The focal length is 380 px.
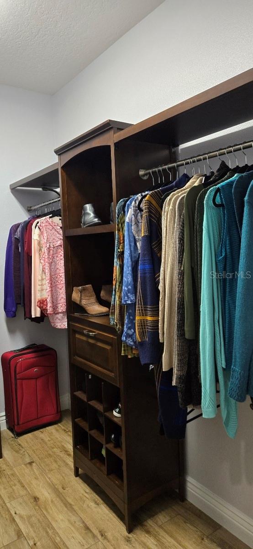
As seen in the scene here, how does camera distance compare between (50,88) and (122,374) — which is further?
(50,88)

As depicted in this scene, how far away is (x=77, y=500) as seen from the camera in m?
2.08

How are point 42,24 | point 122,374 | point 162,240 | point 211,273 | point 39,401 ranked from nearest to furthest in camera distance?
1. point 211,273
2. point 162,240
3. point 122,374
4. point 42,24
5. point 39,401

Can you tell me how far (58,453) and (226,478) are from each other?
1240 millimetres

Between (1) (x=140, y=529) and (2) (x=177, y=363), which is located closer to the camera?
(2) (x=177, y=363)

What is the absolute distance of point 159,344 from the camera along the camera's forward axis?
4.93ft

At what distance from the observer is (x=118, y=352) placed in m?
1.79

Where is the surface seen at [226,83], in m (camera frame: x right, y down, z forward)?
(0.31, -0.59, 1.19)

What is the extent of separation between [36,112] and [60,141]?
305 mm

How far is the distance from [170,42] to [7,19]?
90 centimetres

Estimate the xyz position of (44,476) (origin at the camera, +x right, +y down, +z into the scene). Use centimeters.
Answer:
(-50, 123, 234)

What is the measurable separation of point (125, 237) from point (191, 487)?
1.40 meters

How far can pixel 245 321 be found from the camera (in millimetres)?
1105

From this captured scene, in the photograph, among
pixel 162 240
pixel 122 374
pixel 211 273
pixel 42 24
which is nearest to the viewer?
pixel 211 273

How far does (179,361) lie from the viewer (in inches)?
51.3

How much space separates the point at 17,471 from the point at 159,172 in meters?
1.99

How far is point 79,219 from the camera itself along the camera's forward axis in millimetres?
2223

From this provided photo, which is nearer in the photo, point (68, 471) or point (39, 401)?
point (68, 471)

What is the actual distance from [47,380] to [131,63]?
7.52ft

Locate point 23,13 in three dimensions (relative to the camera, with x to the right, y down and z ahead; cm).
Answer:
(-55, -139, 205)

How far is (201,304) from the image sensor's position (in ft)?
4.05

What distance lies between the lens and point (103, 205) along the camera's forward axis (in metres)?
2.30

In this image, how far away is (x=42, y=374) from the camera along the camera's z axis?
2.96 m
